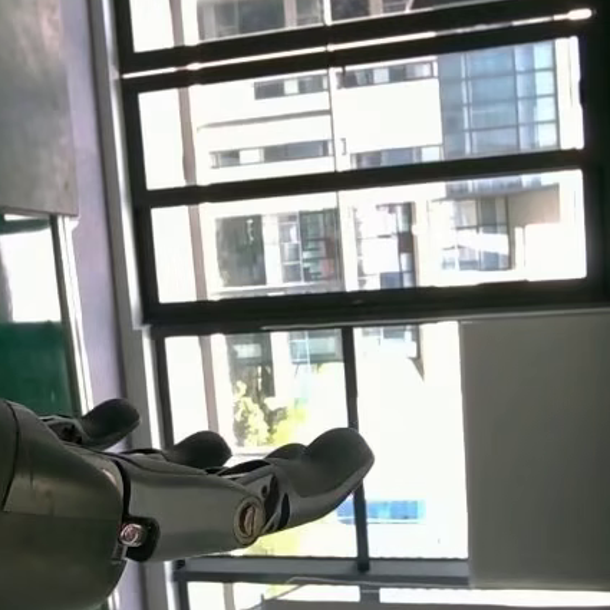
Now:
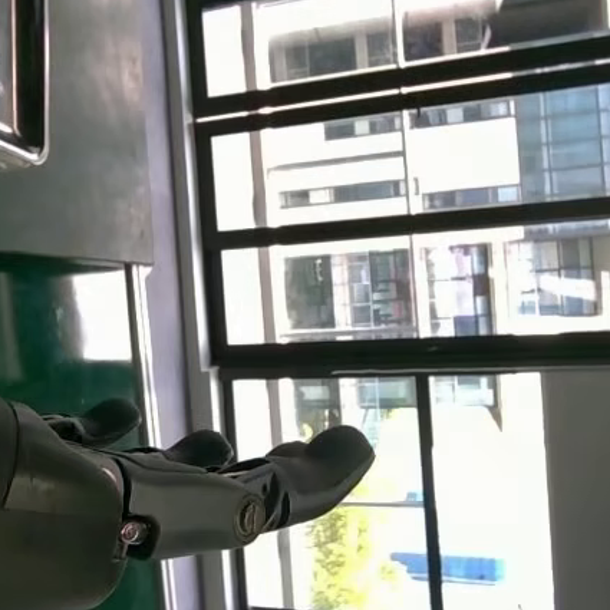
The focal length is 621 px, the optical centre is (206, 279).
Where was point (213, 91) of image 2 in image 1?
[139, 46]
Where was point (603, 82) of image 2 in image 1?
[519, 44]
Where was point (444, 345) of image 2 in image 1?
[369, 298]
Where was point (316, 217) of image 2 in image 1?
[246, 175]
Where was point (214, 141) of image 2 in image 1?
[142, 98]
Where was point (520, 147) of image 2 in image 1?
[442, 107]
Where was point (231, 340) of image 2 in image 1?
[163, 298]
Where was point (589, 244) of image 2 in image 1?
[505, 202]
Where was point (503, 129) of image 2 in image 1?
[426, 90]
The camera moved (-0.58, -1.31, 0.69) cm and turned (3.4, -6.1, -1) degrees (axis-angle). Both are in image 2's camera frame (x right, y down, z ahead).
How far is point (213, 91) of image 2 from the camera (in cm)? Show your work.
In image 1: (139, 46)
Lens distortion: small
With the camera's turn undone = (139, 46) rotated by (-3.4, 6.1, 1) degrees = (210, 88)
Parallax in x = 210 - 213 = -3 px, too small to triangulate
Estimated depth ≈ 226.2 cm
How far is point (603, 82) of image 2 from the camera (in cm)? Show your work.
In image 1: (519, 44)
Lens distortion: small
With the camera's turn undone = (519, 44) rotated by (-3.4, 6.1, 1) degrees = (603, 78)
Parallax in y = 78 - 82 = -4 px, too small to triangulate
Estimated depth ≈ 174.5 cm
